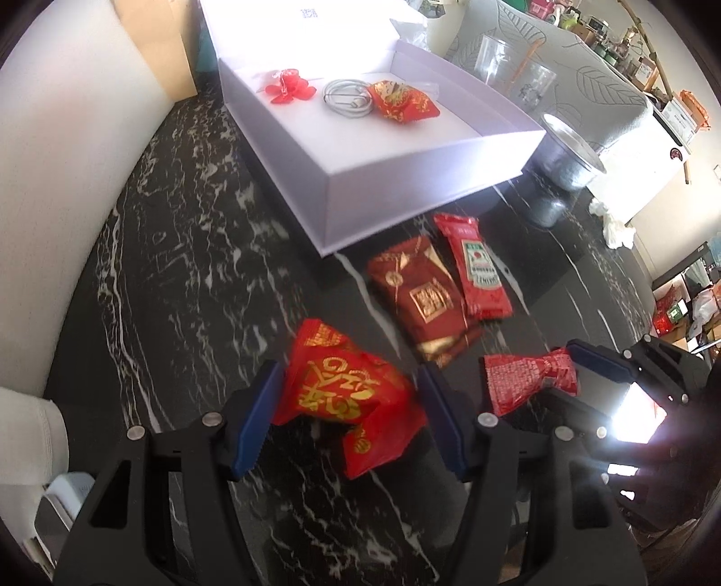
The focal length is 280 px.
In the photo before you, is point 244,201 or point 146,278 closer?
point 146,278

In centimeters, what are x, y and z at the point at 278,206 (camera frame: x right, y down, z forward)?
(-4.7, -5.4, 16.9)

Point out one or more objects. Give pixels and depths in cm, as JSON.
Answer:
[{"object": "red snack bag", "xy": [347, 397], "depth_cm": 9.9}]

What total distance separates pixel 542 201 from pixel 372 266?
0.662 feet

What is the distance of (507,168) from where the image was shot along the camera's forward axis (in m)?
0.195

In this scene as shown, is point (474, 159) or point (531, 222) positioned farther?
point (531, 222)

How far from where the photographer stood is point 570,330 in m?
0.156

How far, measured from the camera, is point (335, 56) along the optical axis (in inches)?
9.17

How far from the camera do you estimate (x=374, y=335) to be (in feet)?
0.462

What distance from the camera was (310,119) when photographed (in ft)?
0.693

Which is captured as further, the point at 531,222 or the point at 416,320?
the point at 531,222

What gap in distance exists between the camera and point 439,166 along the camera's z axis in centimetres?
14.0

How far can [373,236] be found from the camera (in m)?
0.166

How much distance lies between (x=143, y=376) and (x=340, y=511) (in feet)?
0.406

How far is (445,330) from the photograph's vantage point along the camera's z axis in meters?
0.137

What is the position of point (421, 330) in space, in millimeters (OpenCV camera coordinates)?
(35, 20, 135)

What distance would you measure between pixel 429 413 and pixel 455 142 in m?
0.135

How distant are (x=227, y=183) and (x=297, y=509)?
20.5cm
